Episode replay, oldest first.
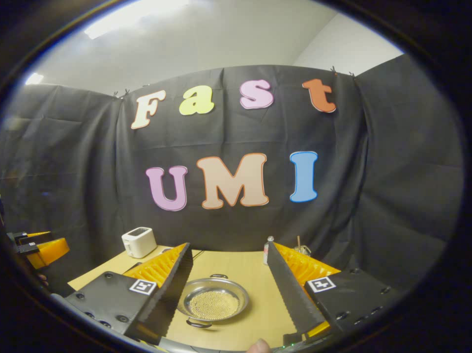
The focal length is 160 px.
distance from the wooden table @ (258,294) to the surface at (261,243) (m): 0.415
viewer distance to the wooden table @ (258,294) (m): 0.473
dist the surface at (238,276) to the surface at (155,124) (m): 1.110
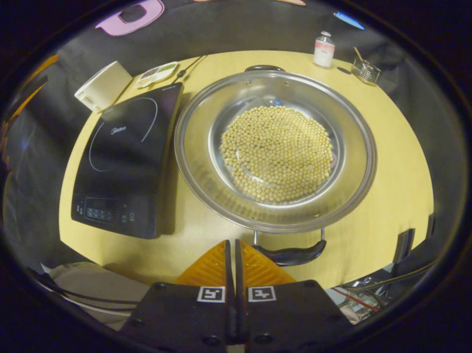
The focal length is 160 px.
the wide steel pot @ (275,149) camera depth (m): 0.247
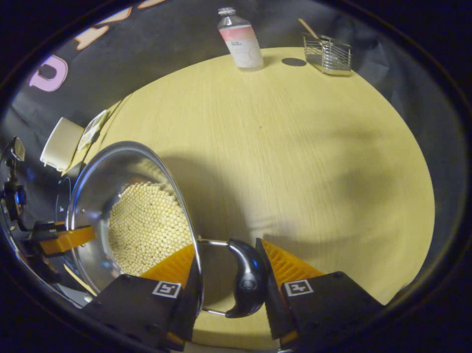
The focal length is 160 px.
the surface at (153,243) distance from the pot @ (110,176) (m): 0.139
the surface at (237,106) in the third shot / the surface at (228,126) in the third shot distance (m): 0.050
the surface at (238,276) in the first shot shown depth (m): 0.627
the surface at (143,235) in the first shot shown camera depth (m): 0.747
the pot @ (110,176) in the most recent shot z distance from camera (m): 0.196
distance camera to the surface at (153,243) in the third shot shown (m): 0.179
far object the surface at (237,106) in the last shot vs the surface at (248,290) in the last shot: surface at (237,106) in the last shot
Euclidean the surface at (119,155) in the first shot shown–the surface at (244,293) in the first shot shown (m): 1.189
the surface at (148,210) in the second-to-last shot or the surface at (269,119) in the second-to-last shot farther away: surface at (269,119) in the second-to-last shot
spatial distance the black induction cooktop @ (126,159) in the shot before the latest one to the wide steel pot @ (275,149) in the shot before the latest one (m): 0.248
